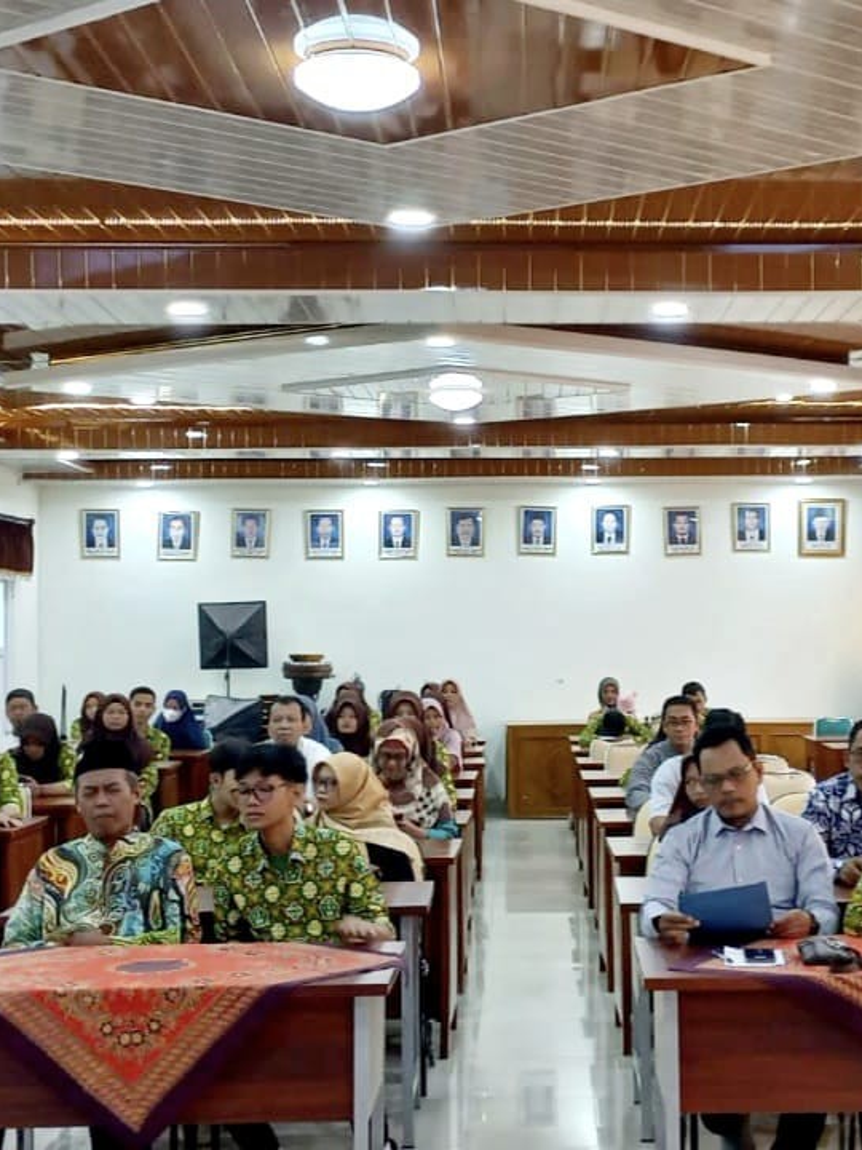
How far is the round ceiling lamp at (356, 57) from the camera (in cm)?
412.5
